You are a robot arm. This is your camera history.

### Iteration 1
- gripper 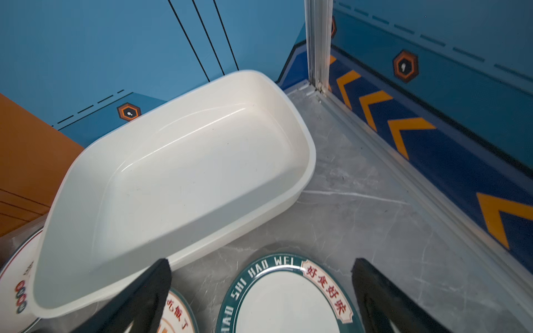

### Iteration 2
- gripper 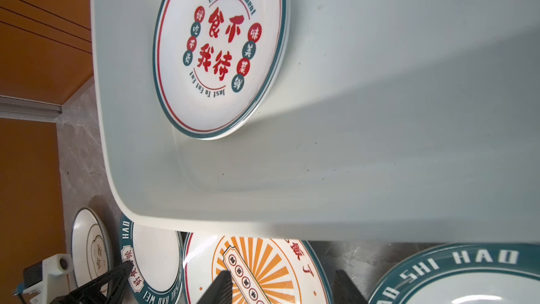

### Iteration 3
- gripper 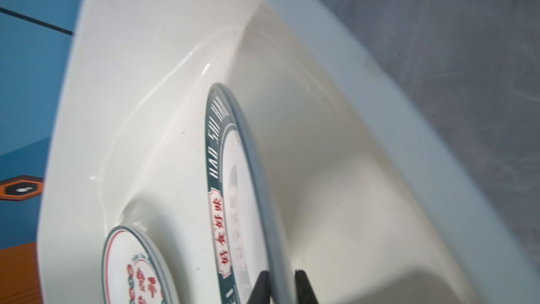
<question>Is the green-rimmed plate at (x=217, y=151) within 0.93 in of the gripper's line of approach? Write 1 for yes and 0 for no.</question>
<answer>0</answer>
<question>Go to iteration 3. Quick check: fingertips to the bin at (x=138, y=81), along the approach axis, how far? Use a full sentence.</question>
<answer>The gripper's remaining advance to be level with the bin at (x=138, y=81) is 4.5 in.</answer>
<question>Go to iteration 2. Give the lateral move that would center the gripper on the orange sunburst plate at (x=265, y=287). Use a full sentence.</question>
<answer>Measured left/right from the fingertips, the orange sunburst plate at (x=265, y=287) sits 0.6 in to the left.</answer>
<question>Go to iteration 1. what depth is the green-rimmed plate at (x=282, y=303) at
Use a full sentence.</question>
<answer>The camera is separated from the green-rimmed plate at (x=282, y=303) by 9.9 in.</answer>
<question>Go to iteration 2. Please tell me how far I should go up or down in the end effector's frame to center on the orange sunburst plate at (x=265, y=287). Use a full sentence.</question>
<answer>According to the wrist camera, the orange sunburst plate at (x=265, y=287) sits relative to the claw's center line at 4.9 in down.</answer>
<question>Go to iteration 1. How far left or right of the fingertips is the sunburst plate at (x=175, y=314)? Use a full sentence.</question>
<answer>With respect to the gripper tips, the lateral displacement of the sunburst plate at (x=175, y=314) is 4.8 in to the left.</answer>
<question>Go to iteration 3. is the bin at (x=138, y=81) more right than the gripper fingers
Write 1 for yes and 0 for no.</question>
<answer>0</answer>
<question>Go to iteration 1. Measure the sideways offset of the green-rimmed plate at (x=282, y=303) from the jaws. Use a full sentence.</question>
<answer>The horizontal offset in the image from the tool tip to the green-rimmed plate at (x=282, y=303) is 1.3 in to the right.</answer>
